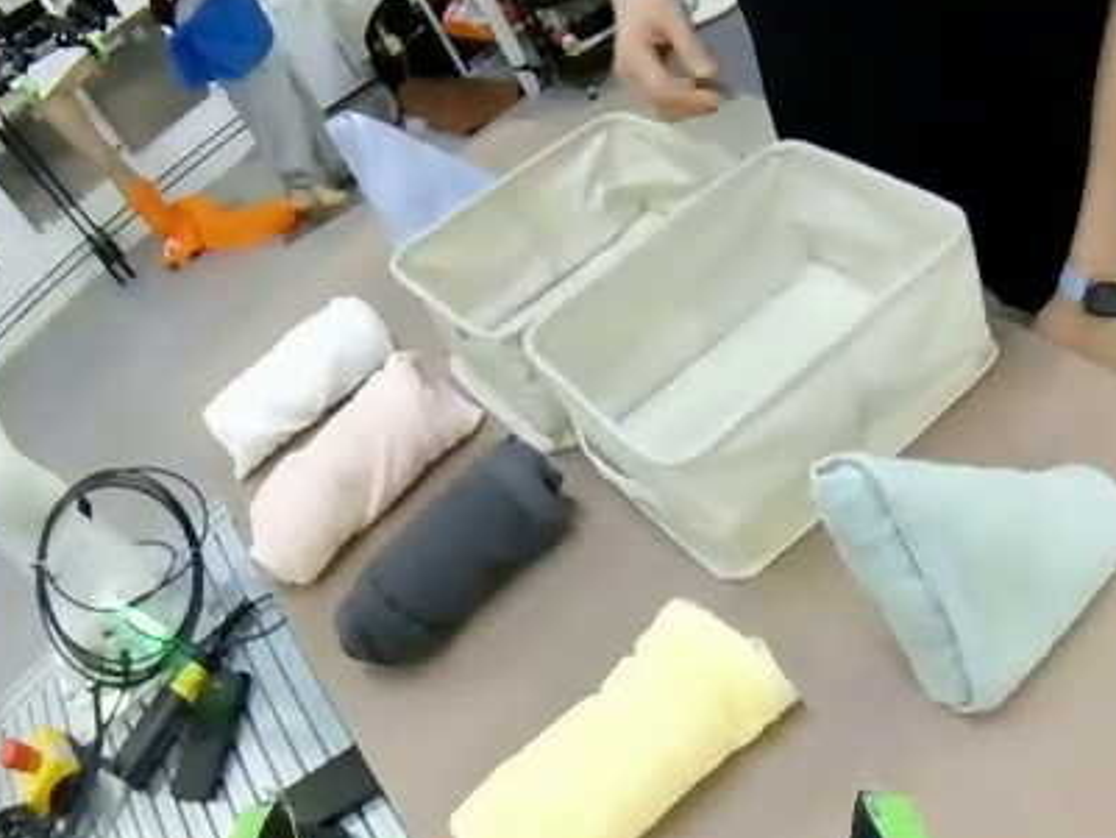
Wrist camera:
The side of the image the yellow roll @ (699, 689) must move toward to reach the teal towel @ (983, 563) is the right.
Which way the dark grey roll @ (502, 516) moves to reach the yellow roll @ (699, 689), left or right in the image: right.
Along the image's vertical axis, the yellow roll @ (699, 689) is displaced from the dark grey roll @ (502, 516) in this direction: down.
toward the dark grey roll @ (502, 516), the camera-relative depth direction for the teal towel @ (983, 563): farther
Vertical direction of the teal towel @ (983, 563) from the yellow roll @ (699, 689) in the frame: up
